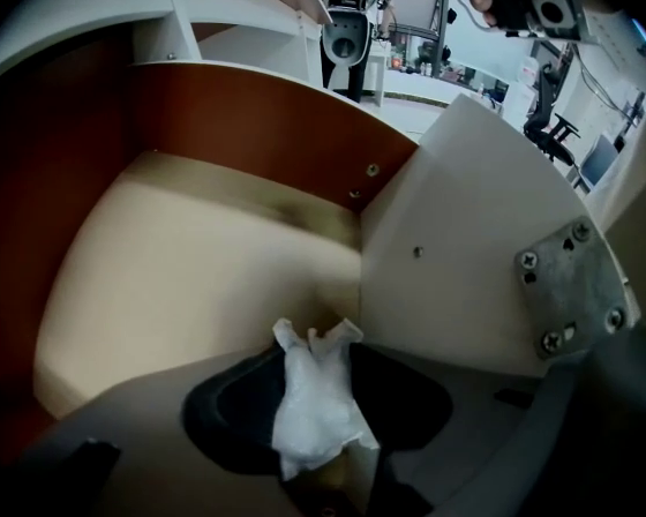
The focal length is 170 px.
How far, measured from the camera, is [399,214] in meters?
0.13

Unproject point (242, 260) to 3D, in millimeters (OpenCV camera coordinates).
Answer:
(-63, 1, 129)

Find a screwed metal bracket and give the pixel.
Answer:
(568, 278)

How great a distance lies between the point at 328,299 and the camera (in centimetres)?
14.3

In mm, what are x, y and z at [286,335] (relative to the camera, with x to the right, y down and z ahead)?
(-22, 46, 97)

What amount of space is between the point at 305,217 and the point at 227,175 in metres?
0.09

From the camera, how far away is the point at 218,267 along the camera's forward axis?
11.9 cm

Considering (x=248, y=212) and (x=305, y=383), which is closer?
(x=305, y=383)

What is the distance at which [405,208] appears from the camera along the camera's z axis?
128mm

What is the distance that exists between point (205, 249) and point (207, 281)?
0.03 m

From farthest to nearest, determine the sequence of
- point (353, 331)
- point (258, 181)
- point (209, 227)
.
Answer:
point (258, 181), point (209, 227), point (353, 331)

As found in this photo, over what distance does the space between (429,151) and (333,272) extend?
5.04 inches

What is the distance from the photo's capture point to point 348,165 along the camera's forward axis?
149mm

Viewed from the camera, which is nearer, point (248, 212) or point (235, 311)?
point (235, 311)

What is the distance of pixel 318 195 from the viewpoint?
18.1cm

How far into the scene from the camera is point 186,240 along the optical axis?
11.6 cm

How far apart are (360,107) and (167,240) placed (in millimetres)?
180

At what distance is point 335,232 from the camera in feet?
0.57
